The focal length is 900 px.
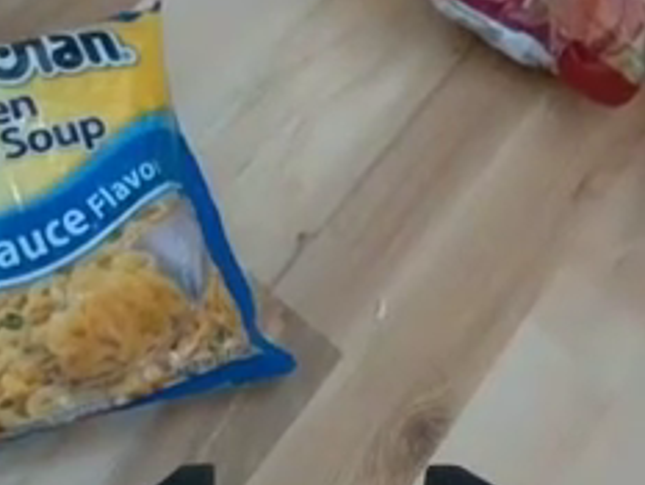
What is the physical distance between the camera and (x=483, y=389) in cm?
30.9

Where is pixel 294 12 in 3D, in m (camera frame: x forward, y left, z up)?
(0.340, 0.011, 0.083)

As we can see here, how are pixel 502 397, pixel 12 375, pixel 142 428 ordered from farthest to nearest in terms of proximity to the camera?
1. pixel 502 397
2. pixel 142 428
3. pixel 12 375

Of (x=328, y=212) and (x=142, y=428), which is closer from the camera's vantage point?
(x=142, y=428)

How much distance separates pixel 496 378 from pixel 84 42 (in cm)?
17.4

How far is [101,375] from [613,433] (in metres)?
0.190

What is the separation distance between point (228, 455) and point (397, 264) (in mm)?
93

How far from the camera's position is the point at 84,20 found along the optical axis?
0.306 meters

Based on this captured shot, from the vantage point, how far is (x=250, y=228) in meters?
0.298

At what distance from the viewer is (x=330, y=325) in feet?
0.971

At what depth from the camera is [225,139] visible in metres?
0.308

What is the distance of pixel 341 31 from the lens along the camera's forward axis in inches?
13.60

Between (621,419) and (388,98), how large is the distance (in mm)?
143

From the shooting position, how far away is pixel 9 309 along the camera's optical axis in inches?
8.53

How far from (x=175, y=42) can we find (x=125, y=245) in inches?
4.18

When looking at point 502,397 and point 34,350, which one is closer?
point 34,350

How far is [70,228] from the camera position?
0.230 m

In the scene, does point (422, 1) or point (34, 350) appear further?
point (422, 1)

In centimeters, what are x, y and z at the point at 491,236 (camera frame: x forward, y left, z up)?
(33.5, -6.0, 0.1)

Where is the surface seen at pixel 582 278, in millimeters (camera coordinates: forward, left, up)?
(344, -96, -14)

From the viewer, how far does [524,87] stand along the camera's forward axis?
369 mm

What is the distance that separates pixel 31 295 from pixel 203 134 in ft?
0.340

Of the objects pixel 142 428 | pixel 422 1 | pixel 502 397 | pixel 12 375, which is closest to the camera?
pixel 12 375
